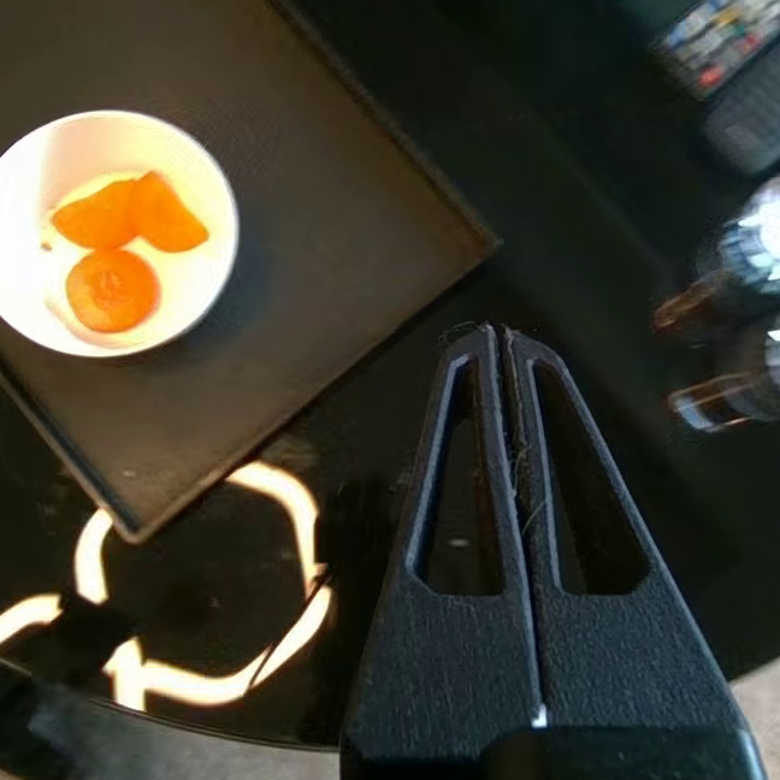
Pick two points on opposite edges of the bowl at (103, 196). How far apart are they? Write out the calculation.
Actual size ≈ 12.1 cm
Endpoints: (103, 111), (103, 356)
Size in the image = 356 - 111 = 245 px
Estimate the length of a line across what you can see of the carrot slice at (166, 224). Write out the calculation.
Actual size ≈ 4.3 cm
Endpoints: (135, 188), (188, 250)
Size in the image = √((188 - 135)² + (250 - 188)²) = 82 px
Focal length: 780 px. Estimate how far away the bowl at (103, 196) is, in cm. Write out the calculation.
Depth = focal length · actual size / size in the image = 780 · 12.1 / 245 = 38.5 cm
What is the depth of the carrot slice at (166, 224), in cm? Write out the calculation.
Depth = focal length · actual size / size in the image = 780 · 4.3 / 82 = 40.9 cm
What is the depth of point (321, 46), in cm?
43.2
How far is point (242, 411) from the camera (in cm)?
40.5
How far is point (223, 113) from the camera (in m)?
0.428
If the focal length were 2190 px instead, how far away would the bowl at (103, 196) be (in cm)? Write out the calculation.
Depth = focal length · actual size / size in the image = 2190 · 12.1 / 245 = 108.2 cm
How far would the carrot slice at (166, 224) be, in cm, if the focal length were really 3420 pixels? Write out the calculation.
Depth = focal length · actual size / size in the image = 3420 · 4.3 / 82 = 179.3 cm
